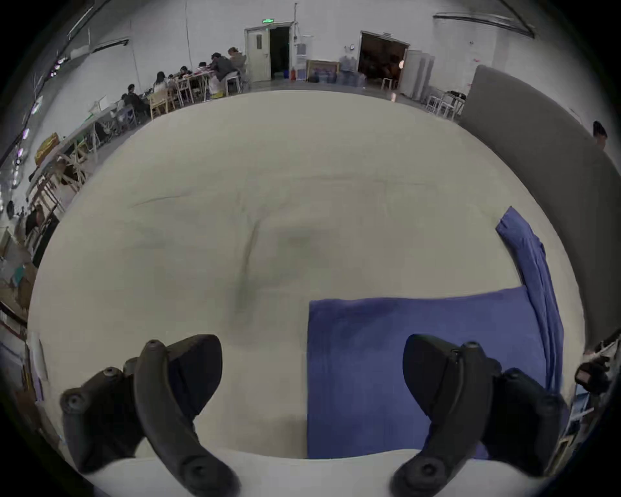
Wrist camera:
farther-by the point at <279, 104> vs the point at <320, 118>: 10.4 centimetres
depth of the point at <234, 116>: 44.5 centimetres
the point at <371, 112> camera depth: 49.7 centimetres
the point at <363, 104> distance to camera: 56.8 centimetres
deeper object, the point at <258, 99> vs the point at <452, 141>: the point at <258, 99>
